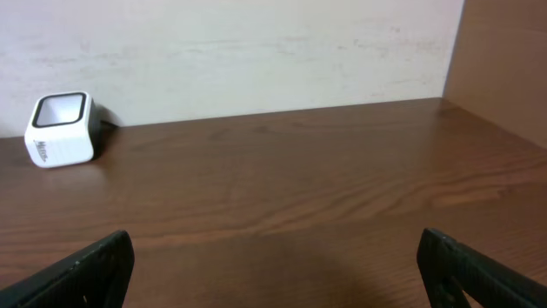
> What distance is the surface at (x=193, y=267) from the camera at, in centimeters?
28.0
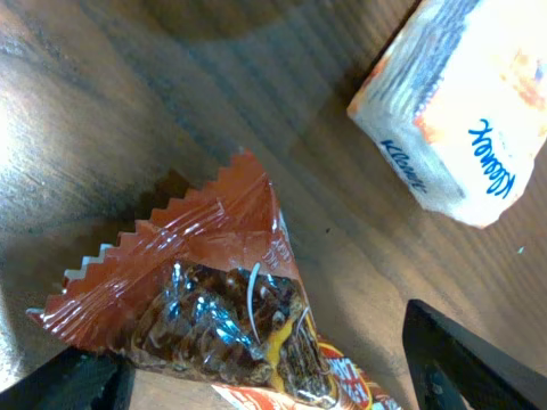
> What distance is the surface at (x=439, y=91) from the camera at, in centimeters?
8.9
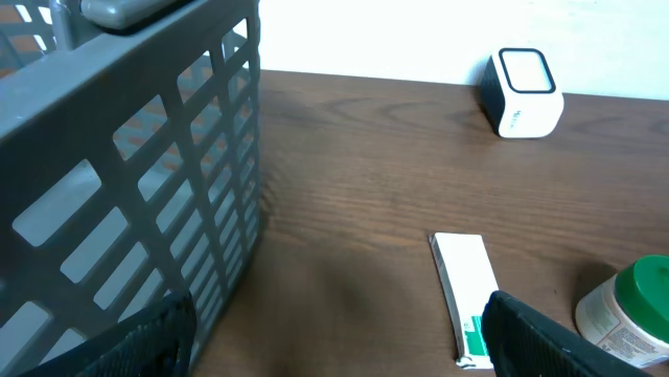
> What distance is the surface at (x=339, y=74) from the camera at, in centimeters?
58.9
